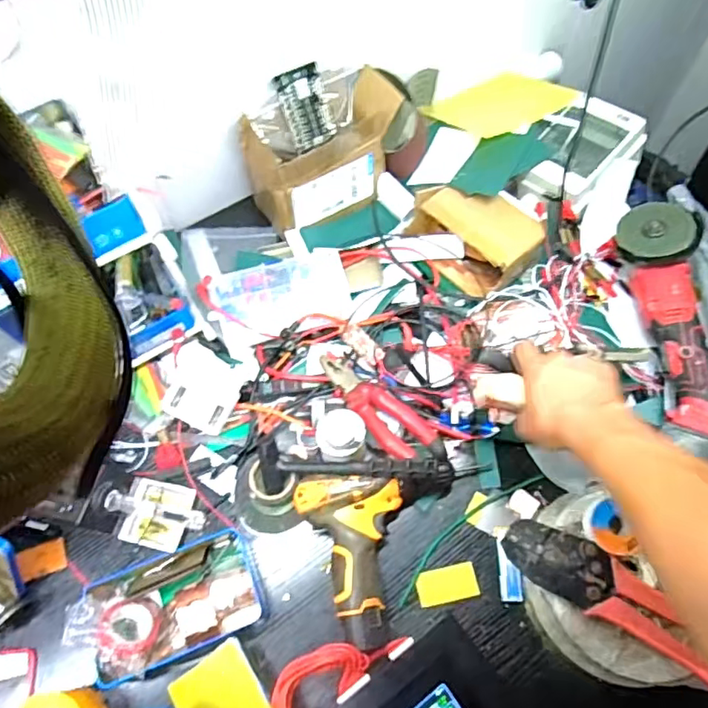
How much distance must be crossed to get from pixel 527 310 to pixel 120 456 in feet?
1.816

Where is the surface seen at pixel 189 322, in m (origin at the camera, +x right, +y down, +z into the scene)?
(-0.213, -0.041, 0.727)

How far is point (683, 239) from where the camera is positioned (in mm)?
757

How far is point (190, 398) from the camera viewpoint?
693 millimetres

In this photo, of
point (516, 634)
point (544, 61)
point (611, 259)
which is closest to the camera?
point (516, 634)

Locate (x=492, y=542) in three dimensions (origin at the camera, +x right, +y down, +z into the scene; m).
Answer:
(0.160, 0.217, 0.645)

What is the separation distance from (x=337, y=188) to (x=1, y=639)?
0.673m

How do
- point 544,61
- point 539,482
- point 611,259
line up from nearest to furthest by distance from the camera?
point 539,482, point 611,259, point 544,61

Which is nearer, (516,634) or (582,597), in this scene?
(582,597)

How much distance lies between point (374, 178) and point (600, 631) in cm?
61.9

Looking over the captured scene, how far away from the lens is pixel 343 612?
586mm

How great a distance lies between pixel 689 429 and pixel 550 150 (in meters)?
0.444

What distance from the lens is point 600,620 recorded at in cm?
53.7

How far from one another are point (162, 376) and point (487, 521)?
44.5cm

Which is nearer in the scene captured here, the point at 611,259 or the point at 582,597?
the point at 582,597

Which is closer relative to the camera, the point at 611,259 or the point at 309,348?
the point at 309,348

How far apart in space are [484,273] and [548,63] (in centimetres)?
48.9

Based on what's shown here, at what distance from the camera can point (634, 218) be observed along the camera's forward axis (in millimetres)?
782

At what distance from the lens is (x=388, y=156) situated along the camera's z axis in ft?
2.658

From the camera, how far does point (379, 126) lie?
75.5 cm

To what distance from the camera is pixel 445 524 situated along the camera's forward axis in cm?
66.0

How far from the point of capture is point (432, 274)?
780 mm

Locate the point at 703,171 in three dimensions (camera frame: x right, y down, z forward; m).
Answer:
(0.764, -0.400, 1.225)
